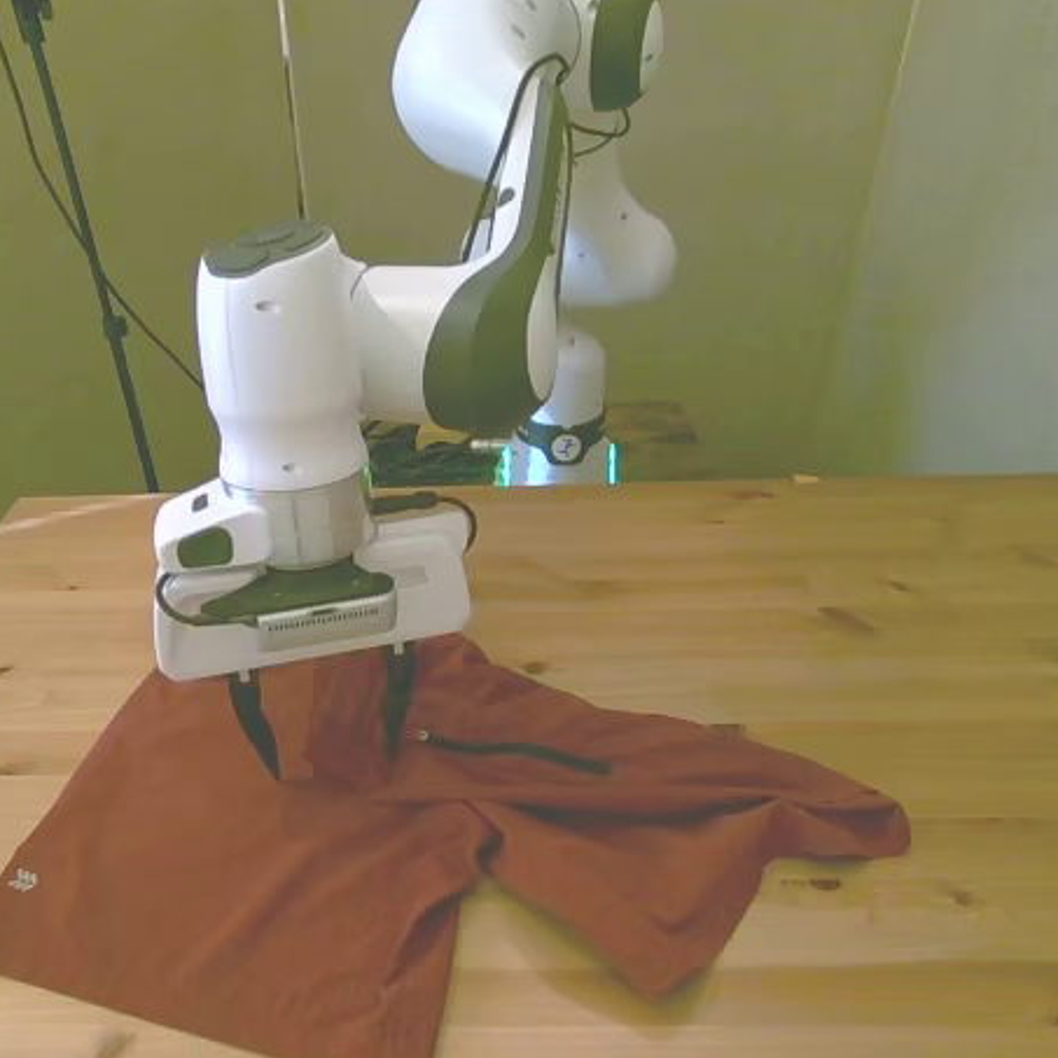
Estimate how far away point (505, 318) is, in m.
0.499
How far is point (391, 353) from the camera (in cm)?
52.3
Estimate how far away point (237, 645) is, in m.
0.559
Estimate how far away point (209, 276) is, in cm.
46.9
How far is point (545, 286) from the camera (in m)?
0.533
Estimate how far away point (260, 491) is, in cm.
50.3
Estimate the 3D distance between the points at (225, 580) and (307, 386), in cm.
12.8
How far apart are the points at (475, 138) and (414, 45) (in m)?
0.082
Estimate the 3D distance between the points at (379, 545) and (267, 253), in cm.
18.2
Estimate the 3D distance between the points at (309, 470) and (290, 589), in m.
0.091
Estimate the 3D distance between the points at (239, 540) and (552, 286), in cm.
24.2
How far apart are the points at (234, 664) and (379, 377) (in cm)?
19.9
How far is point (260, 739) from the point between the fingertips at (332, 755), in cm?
5.8
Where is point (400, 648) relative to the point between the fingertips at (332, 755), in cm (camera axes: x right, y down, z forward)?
4.8, -7.9, -3.7
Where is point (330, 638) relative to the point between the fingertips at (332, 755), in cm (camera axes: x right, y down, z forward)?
0.5, -8.7, -6.1
